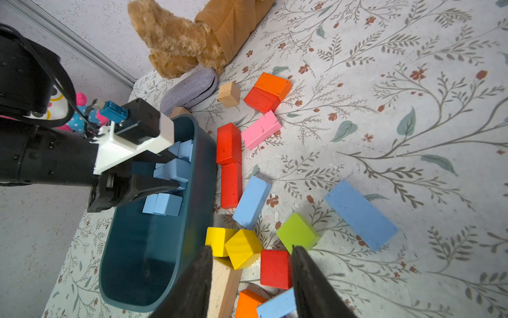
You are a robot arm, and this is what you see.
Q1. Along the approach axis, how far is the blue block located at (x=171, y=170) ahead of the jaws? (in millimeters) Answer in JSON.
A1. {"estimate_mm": 194}

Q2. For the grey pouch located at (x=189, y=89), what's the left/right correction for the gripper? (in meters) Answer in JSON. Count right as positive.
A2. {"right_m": -0.134}

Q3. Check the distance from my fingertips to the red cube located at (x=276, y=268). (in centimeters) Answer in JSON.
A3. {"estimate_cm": 10.0}

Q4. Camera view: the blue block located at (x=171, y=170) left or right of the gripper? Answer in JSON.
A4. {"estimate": "left"}

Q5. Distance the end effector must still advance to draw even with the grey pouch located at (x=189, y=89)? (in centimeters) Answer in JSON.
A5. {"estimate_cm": 32.4}

